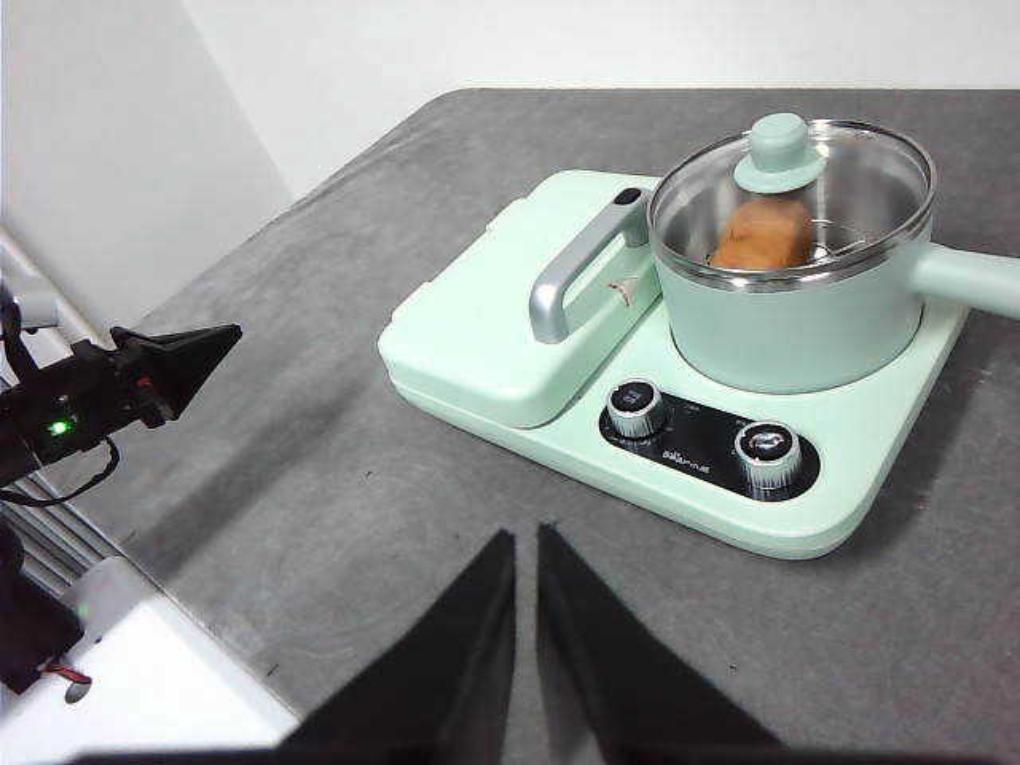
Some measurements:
[request] How wide does the lid seen at x=794, y=203 measure (millimetres)? No need to be exact. Return JSON.
[reply] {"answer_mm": 97}
[request] Tell me how far it is between the lid seen at x=794, y=203 and the mint-green knob seen at x=781, y=163. Give it in millimetres. No need to be exact. Return JSON.
[reply] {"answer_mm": 32}
[request] What would the lid seen at x=794, y=203 measure tip to tip (millimetres)? No need to be exact. Return JSON.
[reply] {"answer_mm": 152}
